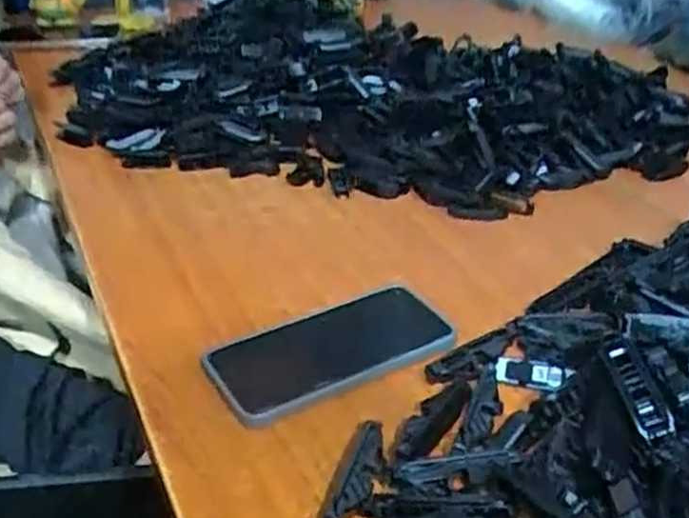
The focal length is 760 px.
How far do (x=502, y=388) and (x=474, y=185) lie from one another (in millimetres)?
280

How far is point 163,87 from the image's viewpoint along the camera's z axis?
82.5 centimetres

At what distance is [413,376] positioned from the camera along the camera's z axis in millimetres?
508

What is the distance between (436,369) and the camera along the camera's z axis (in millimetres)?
504

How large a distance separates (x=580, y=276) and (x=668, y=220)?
0.612 ft

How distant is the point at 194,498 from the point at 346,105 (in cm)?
51.2

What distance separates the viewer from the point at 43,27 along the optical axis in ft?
3.623

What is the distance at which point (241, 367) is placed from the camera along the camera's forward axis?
509 millimetres

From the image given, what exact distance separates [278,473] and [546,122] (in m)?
0.527

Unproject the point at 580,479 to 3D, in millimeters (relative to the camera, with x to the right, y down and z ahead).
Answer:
(124, 116, 392)

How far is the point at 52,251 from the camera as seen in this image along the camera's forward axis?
40.83 inches

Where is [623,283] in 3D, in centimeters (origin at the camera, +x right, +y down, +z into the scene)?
(21.3, 1.8, 57.0)

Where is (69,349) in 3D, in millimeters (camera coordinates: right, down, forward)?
(-339, 112, 948)

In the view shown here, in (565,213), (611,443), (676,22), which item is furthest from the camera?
(676,22)

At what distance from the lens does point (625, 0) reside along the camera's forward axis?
1.282 metres

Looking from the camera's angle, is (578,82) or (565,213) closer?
(565,213)

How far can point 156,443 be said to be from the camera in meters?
0.446

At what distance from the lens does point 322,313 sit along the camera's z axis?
0.553 meters

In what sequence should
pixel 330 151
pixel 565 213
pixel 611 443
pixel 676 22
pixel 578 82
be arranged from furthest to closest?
pixel 676 22 → pixel 578 82 → pixel 330 151 → pixel 565 213 → pixel 611 443

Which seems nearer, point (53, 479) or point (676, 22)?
point (53, 479)

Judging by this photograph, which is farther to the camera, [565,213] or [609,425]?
[565,213]

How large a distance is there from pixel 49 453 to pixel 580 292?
2.044 ft

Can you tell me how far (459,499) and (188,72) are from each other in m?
0.566
